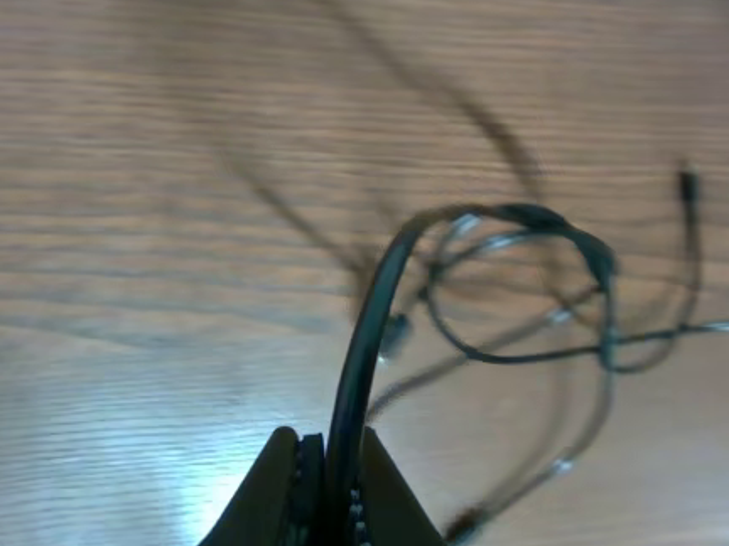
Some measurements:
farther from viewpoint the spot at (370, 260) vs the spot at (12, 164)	spot at (370, 260)
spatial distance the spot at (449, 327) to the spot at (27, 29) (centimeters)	27.0
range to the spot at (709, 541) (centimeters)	40.4
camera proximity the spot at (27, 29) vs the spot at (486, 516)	spot at (27, 29)
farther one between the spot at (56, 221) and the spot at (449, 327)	spot at (449, 327)
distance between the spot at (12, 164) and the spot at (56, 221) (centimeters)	3.4
